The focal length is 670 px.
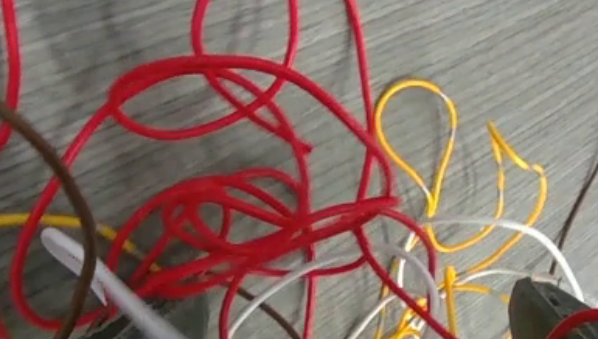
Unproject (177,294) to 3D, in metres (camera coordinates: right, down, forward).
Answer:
(-0.024, 0.025, 0.137)

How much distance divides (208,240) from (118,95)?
35 mm

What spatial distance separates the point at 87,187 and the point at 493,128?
0.121 meters

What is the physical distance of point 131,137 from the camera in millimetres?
139

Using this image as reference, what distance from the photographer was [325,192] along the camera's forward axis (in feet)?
0.564

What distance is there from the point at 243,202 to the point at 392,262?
0.062 m

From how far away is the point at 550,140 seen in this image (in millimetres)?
223

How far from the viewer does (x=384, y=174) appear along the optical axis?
17.0 centimetres

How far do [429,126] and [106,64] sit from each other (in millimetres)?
91

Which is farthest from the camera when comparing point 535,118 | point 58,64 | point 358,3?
point 535,118

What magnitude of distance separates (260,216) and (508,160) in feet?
0.332

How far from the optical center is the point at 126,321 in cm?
11.6

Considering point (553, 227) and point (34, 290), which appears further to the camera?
point (553, 227)

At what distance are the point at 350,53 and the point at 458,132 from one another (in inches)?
1.94

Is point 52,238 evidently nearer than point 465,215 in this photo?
Yes

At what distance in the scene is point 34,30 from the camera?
0.405ft

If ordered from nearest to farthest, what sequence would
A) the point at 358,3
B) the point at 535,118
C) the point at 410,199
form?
the point at 358,3 → the point at 410,199 → the point at 535,118

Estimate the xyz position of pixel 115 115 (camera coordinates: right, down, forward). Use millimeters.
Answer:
(-34, -10, 133)

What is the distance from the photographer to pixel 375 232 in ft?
0.603

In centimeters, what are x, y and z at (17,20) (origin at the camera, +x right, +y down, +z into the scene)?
(-4.7, -2.5, 12.1)

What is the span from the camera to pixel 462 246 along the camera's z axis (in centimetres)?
20.9

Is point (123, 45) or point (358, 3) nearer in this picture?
point (123, 45)

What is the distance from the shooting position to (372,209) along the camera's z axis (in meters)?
0.156
